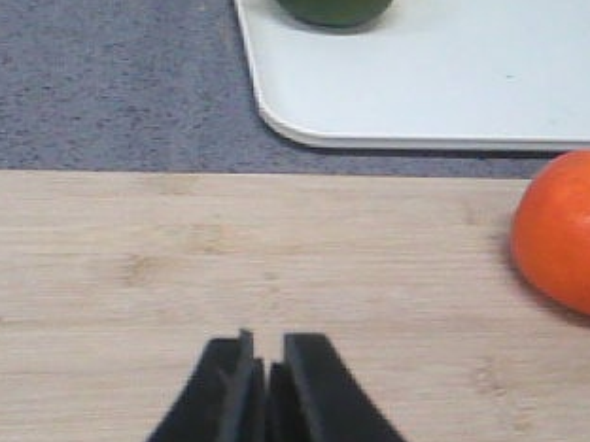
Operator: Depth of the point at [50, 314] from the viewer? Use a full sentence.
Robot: Measured from the camera, the point at [50, 314] is 338 millimetres away.
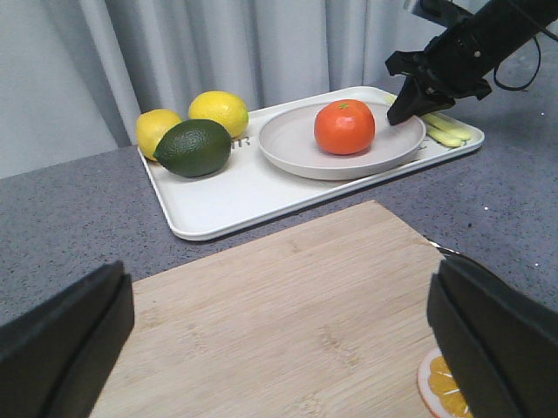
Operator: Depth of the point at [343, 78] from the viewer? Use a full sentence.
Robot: Measured from the camera, the point at [343, 78] is 733 millimetres away.
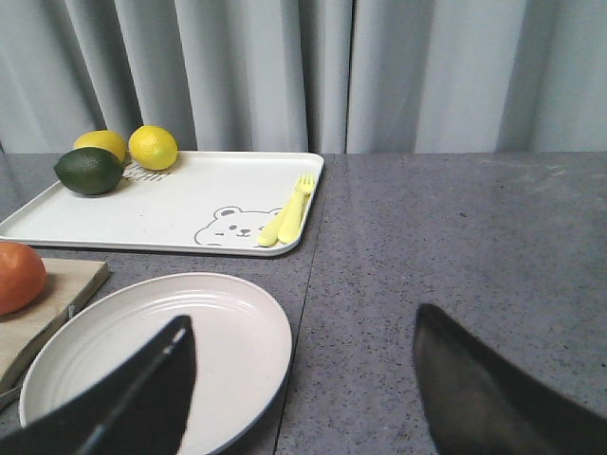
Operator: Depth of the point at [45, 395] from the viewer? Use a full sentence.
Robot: Measured from the camera, the point at [45, 395] is 345 millimetres away.
